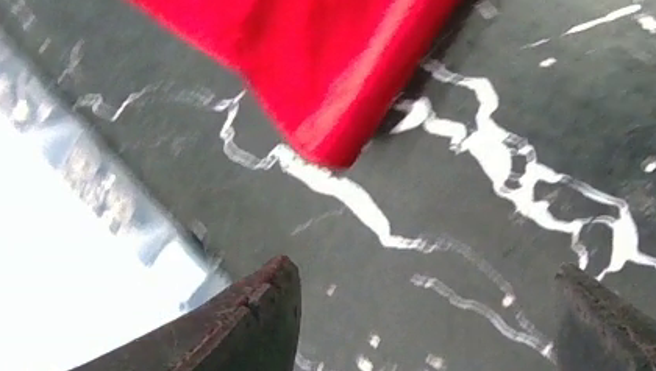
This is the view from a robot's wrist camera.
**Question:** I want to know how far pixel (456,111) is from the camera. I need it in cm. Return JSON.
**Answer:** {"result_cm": 19.4}

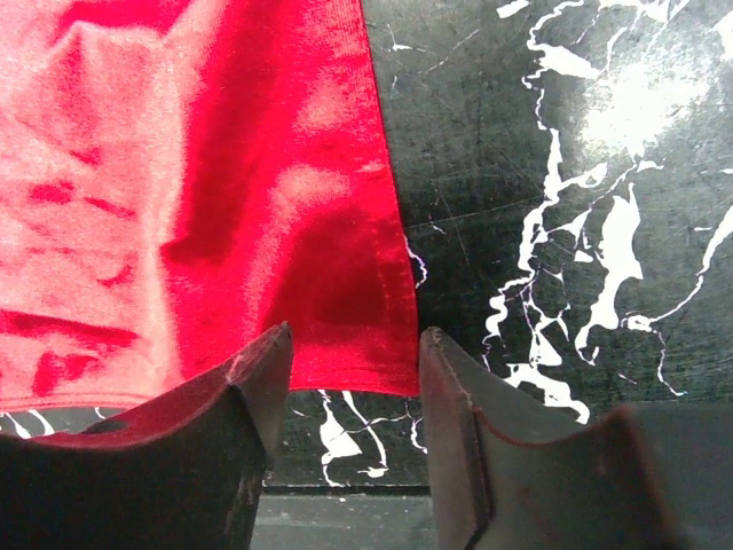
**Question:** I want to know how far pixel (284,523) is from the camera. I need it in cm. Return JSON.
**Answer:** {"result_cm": 22.5}

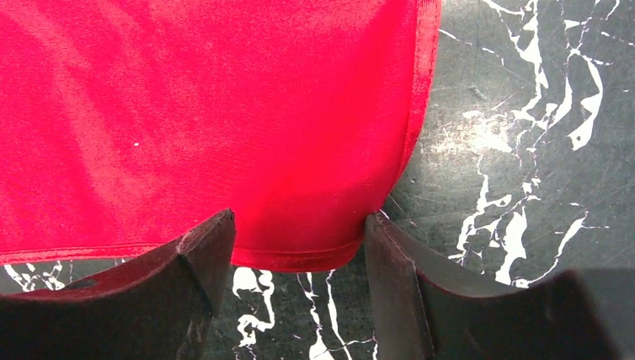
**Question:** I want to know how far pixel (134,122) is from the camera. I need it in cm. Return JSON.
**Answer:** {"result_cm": 16.9}

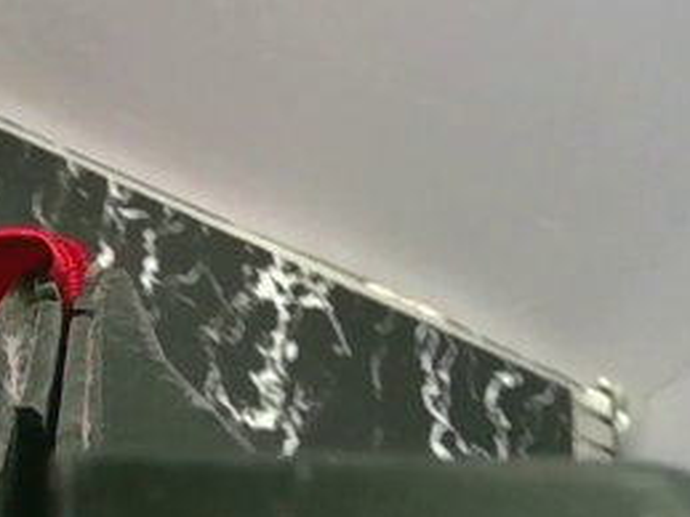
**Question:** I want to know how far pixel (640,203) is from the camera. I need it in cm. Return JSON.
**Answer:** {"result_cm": 86.0}

